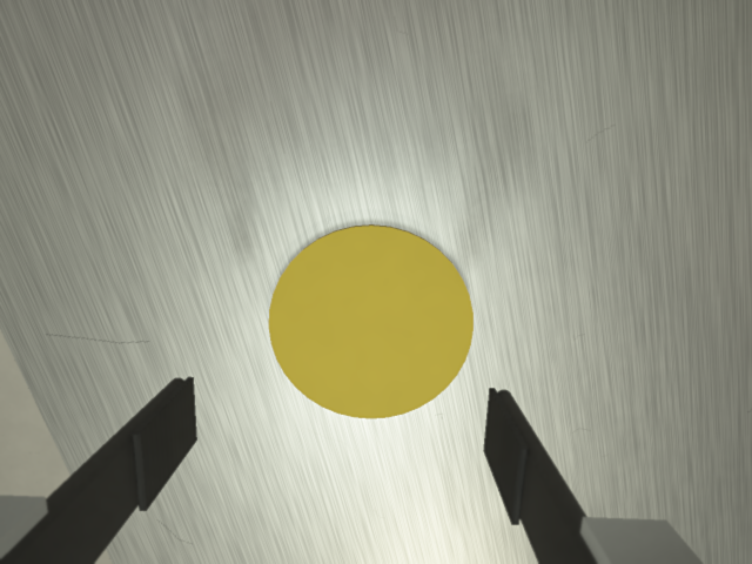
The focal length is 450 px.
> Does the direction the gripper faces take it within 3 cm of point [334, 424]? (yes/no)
no
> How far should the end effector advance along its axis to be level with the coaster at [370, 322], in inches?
around 2.9 in
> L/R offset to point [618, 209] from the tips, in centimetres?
right 11.9 cm
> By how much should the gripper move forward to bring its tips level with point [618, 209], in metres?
around 0.076 m
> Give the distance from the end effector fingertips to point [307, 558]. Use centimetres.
around 16.2 cm
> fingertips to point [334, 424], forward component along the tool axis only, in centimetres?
around 8.1 cm
